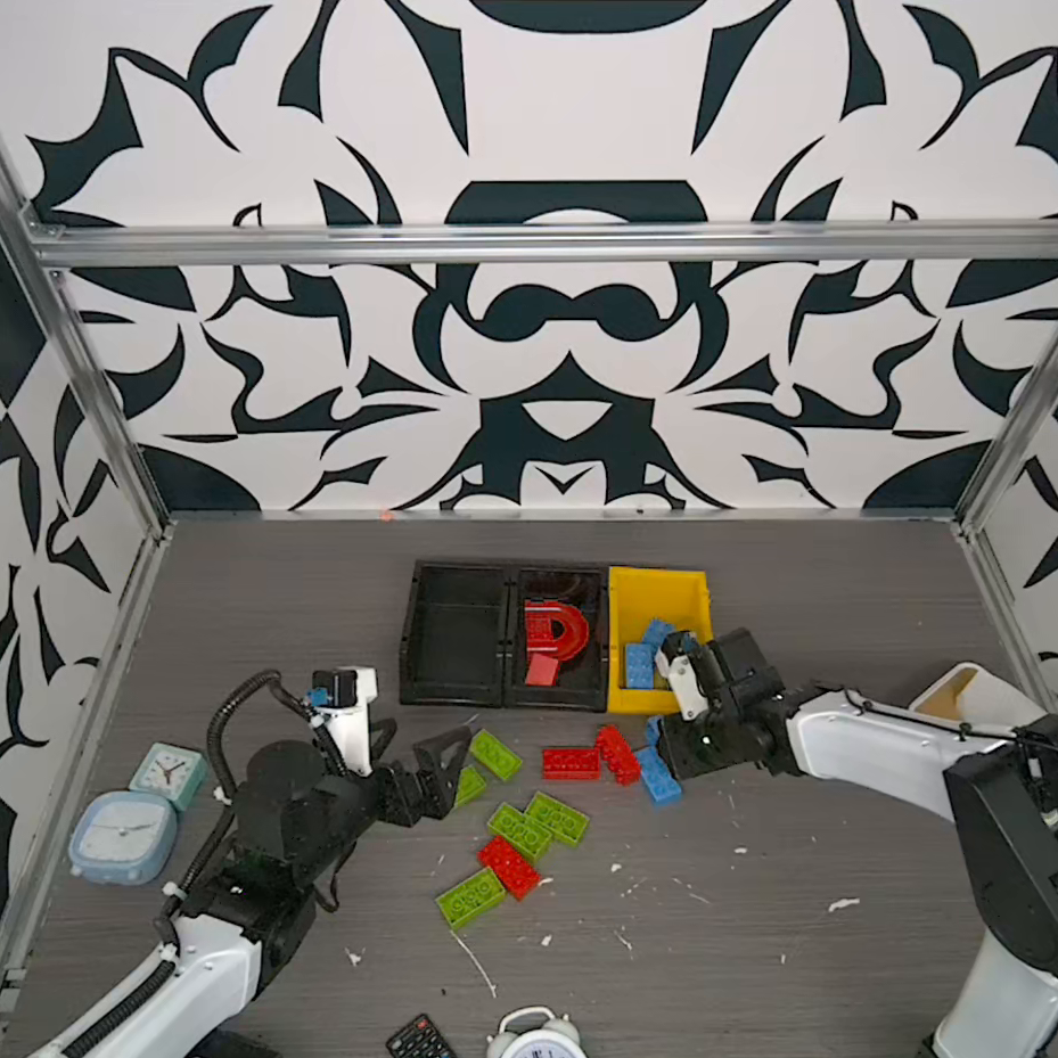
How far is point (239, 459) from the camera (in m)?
1.21
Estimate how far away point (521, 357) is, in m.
1.09
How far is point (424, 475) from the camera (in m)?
1.24
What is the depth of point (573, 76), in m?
0.84
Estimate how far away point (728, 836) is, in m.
0.94
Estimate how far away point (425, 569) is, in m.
1.08
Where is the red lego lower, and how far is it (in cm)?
(519, 877), 88.8 cm
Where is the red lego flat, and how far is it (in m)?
(560, 763), 0.979 m
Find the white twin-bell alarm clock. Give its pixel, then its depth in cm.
(538, 1057), 76.8 cm
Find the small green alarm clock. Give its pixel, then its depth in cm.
(178, 773), 95.5 cm
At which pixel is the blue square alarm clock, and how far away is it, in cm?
(116, 837), 89.8 cm
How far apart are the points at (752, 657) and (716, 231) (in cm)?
49.5
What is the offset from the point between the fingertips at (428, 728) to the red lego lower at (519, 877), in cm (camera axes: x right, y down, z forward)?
8.7, 16.1, 5.8
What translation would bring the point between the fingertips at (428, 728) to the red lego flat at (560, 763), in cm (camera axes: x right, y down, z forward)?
13.3, 6.1, 14.9
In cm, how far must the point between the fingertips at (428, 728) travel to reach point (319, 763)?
19.1
